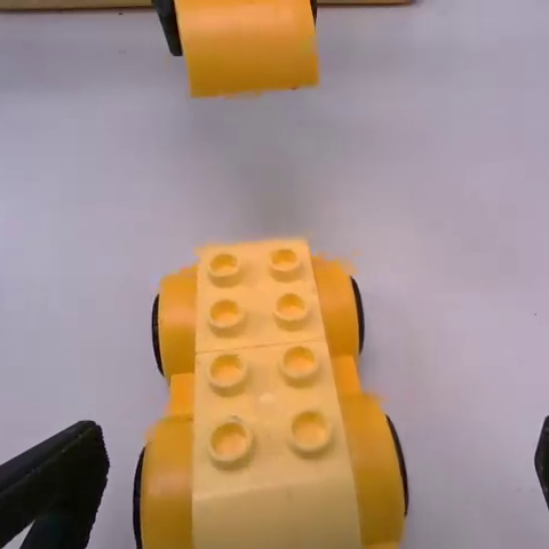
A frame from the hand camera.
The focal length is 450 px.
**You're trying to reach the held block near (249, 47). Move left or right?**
left

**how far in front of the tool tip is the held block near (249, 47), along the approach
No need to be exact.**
0.05 meters

